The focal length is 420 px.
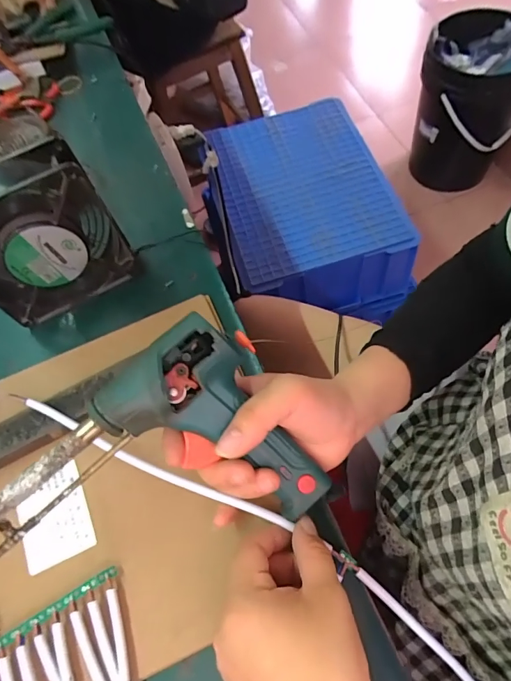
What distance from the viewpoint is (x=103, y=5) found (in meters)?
0.80

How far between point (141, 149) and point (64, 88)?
183mm

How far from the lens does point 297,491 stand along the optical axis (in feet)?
0.84

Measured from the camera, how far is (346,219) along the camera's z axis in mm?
856

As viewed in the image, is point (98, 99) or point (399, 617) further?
point (98, 99)

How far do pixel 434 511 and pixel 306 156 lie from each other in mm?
870

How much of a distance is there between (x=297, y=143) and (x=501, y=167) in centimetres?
94.0

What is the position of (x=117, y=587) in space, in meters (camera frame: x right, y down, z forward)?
(-0.092, 0.168, 0.272)

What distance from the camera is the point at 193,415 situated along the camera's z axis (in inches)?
9.77

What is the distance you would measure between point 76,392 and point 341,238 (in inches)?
24.71

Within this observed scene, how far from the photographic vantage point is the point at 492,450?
8.46 inches

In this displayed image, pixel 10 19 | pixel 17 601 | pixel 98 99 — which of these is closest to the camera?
pixel 17 601

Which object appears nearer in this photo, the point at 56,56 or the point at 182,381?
the point at 182,381

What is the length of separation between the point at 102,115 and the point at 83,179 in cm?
28.8

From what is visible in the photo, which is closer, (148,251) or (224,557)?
(224,557)

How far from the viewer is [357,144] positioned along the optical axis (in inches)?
38.81

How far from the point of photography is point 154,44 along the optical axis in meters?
1.17

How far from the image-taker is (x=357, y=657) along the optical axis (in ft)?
0.61

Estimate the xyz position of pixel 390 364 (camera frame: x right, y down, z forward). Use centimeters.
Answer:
(10.2, 2.0, 31.1)

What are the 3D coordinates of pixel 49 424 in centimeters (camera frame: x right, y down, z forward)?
(-15.8, 6.8, 33.2)

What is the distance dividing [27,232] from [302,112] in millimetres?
876

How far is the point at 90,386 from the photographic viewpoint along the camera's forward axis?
13.52 inches

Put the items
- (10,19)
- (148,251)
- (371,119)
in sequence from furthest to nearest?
1. (371,119)
2. (10,19)
3. (148,251)
